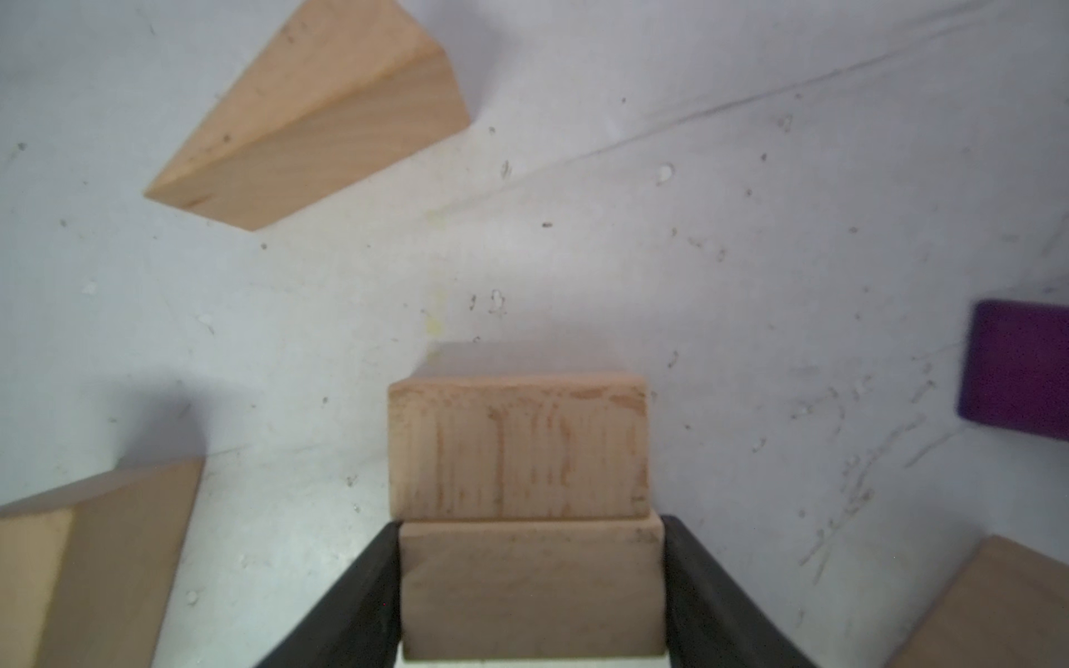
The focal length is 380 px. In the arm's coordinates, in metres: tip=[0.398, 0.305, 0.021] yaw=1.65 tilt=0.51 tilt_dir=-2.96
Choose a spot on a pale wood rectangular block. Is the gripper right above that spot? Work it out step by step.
Pale wood rectangular block: pixel (533, 589)
Where the gripper would land: (530, 542)
Offset right in the picture ≈ 0.002 m
Offset up in the picture ≈ -0.001 m
Picture right, in the arm's axes = (cos(yaw), sin(yaw)) = (cos(1.65), sin(1.65)) = (-0.079, 0.997)
Picture up, in the arm's axes = (-sin(yaw), cos(yaw)) = (-0.997, -0.079)
Move = offset right × picture right + offset up × picture up = 0.002 × (-0.079, 0.997) + (-0.001) × (-0.997, -0.079) = (0.001, 0.002) m
Goal = tip + move = (0.398, 0.305) + (0.001, 0.002) = (0.399, 0.307) m
Length of the move = √(0.001² + 0.002²) = 0.002 m
Lined up (within 0.02 m)? 0.002 < 0.02, so yes
